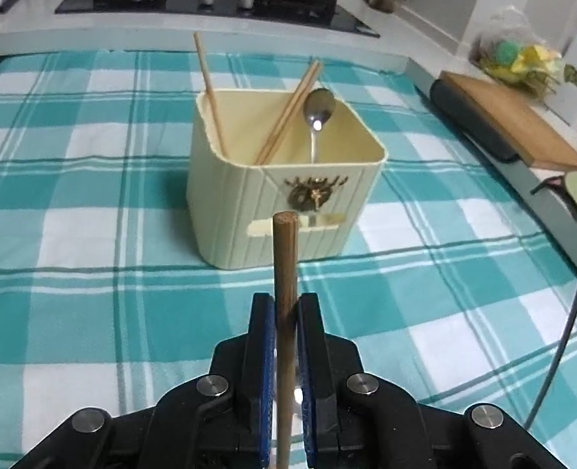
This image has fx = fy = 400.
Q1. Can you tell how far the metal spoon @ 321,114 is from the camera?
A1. 41.1 centimeters.

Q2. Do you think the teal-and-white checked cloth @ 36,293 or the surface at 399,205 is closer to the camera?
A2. The teal-and-white checked cloth @ 36,293.

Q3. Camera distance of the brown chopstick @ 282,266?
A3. 11.6 centimeters.

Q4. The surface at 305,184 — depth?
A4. 32.0 centimeters.

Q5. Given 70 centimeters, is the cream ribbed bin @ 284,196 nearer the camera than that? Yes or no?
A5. Yes.

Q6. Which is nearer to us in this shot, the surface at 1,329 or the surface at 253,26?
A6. The surface at 1,329.

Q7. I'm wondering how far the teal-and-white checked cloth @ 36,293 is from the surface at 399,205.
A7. 42.7 centimeters.

